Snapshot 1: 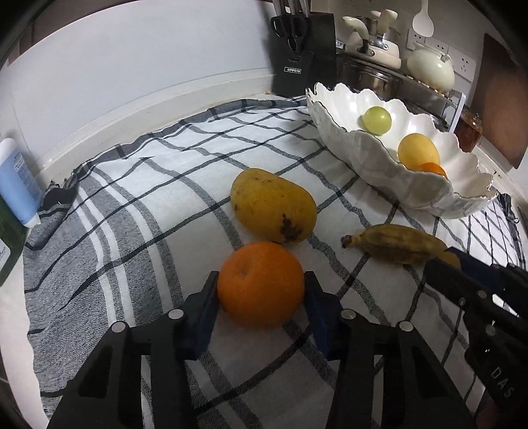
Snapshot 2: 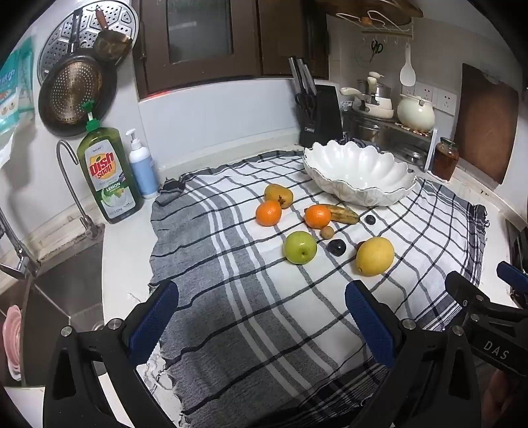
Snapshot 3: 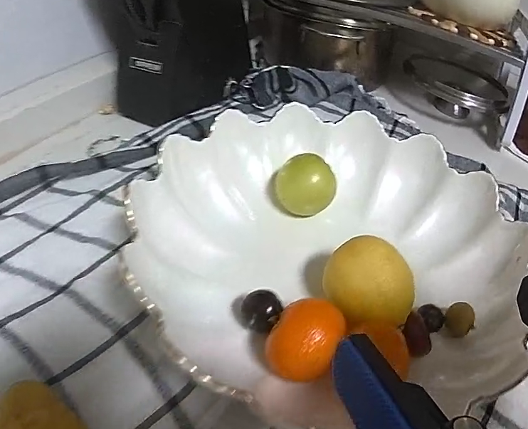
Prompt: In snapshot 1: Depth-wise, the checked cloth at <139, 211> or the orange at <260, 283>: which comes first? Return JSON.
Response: {"value": "orange"}

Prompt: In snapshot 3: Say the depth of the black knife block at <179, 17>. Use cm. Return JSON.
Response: {"value_cm": 38}

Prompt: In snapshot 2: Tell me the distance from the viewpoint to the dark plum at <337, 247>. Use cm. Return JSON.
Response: {"value_cm": 30}

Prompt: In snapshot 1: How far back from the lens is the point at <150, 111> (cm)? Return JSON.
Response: {"value_cm": 26}

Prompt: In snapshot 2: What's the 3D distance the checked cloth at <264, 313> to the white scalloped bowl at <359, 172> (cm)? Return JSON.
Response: {"value_cm": 45}

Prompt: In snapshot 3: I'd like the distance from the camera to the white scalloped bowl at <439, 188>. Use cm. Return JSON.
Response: {"value_cm": 35}

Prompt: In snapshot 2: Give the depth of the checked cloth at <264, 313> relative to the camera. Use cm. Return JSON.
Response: {"value_cm": 24}

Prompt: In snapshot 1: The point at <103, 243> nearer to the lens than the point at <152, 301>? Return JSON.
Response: {"value": false}

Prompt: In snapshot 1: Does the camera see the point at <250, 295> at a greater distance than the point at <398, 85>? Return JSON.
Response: {"value": false}

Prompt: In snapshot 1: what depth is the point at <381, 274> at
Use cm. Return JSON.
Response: {"value_cm": 13}

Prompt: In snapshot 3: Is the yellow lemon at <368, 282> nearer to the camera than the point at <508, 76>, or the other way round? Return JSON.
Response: {"value": "yellow lemon at <368, 282>"}

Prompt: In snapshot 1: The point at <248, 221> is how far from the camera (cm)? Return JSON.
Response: {"value_cm": 14}

